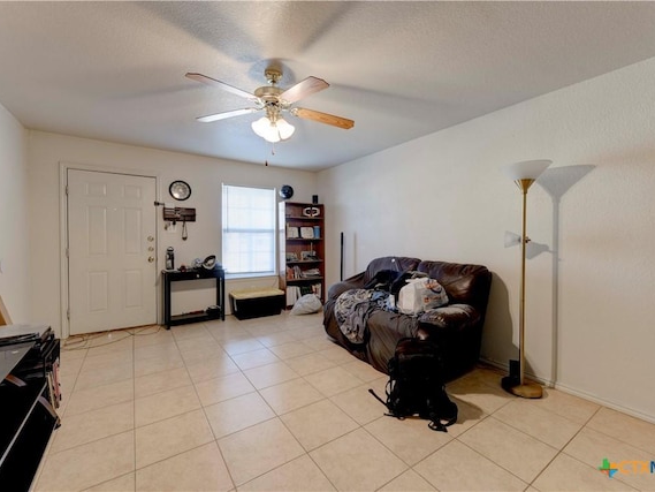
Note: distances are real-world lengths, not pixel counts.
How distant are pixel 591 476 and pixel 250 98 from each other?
9.97ft

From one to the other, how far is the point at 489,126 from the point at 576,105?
686mm

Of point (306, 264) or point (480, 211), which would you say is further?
point (306, 264)

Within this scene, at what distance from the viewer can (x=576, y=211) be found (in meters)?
2.37

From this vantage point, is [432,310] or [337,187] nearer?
[432,310]

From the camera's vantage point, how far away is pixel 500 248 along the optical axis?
287 centimetres

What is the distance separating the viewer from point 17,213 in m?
3.08

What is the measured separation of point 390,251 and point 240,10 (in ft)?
10.2

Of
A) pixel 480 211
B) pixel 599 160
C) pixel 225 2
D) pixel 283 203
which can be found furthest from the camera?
pixel 283 203

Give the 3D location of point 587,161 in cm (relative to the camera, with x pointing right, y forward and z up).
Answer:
(200, 231, 64)

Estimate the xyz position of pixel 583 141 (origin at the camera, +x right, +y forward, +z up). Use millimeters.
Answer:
(1977, 2330, 810)

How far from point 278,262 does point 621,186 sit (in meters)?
4.31

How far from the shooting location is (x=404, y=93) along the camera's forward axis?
2.53 m

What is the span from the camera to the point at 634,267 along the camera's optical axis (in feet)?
6.91

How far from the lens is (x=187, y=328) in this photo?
404 cm

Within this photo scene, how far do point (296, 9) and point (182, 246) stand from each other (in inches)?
142

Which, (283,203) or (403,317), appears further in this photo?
(283,203)

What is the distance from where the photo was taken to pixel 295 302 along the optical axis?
502 cm

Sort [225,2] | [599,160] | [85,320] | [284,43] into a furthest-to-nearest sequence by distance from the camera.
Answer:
[85,320], [599,160], [284,43], [225,2]

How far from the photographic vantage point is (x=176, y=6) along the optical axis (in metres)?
1.56

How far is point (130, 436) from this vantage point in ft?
6.20

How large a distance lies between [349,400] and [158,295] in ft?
10.5

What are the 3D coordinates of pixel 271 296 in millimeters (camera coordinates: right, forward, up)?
(-875, 4689, -787)
